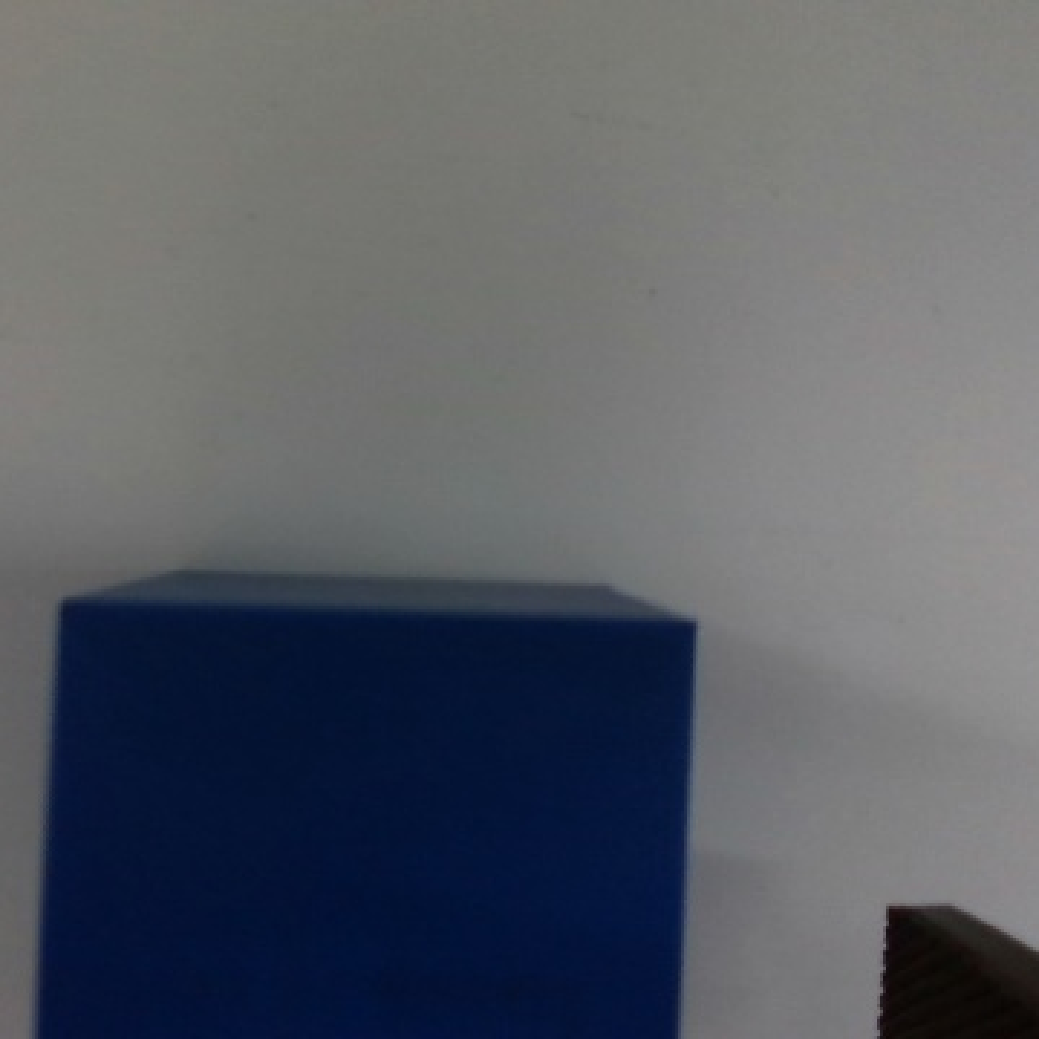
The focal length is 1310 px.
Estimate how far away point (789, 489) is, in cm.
16.0
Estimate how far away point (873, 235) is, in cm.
15.7
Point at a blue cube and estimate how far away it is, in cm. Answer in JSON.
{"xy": [370, 809], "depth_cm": 12.2}
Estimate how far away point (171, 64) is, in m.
0.155
